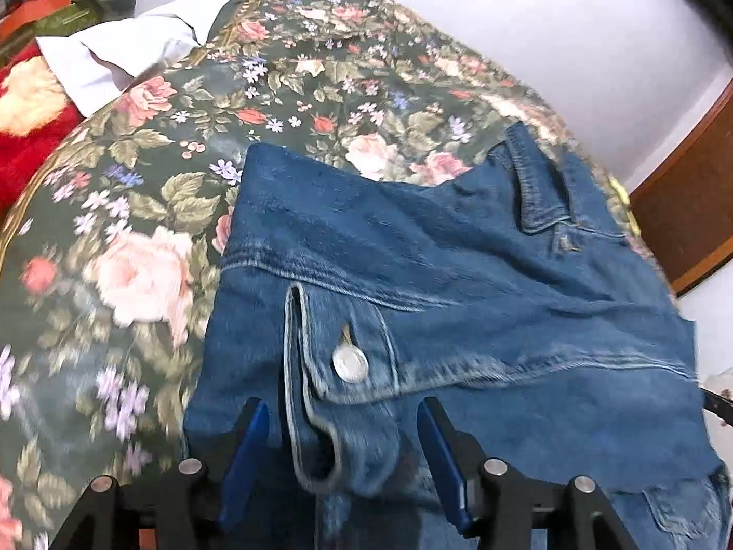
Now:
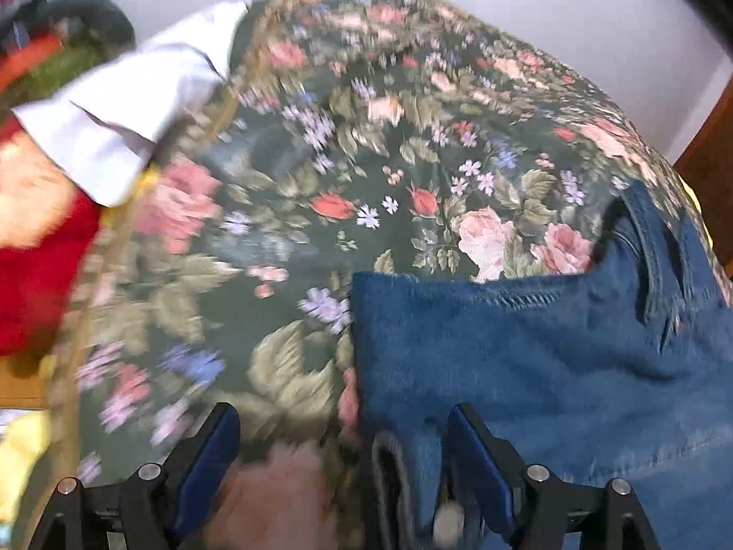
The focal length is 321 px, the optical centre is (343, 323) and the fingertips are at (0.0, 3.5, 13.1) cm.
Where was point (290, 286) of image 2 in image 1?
[205, 155]
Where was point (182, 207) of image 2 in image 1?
[147, 102]
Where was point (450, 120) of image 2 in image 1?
[361, 79]
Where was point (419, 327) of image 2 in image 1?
[289, 175]
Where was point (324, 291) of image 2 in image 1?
[229, 162]
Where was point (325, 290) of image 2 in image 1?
[230, 162]
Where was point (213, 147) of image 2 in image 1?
[179, 72]
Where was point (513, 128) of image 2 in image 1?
[412, 86]
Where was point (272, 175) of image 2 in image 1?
[214, 94]
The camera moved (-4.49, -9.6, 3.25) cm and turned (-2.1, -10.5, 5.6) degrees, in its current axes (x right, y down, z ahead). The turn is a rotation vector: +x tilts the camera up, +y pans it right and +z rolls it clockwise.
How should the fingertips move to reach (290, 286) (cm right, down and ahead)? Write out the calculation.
In image 1: (205, 155)
Lens distortion: too large to triangulate
Estimated depth ≈ 16.1 cm
Right of the camera = (x - centre x) · depth / focal length = (290 - 343) · 16.1 / 321 = -2.7 cm
Down from the camera = (y - centre y) · depth / focal length = (286 - 323) · 16.1 / 321 = -1.9 cm
Offset = (right, down, depth) - fingertips = (-2.7, -1.9, 16.1) - (0.0, 3.5, 13.1) = (-2.7, -5.4, 3.0) cm
Would the fingertips close on that exact spot? no
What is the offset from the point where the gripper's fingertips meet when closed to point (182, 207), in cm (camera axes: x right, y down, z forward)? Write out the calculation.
In image 1: (147, 102)
Lens distortion: too large to triangulate
Estimated depth ≈ 15.0 cm
Right of the camera ≈ -8.8 cm
Down from the camera ≈ -6.3 cm
Offset = (right, down, depth) - fingertips = (-8.8, -6.3, 15.0) - (0.0, 3.5, 13.1) = (-8.8, -9.8, 1.9) cm
Would the fingertips close on that exact spot? no
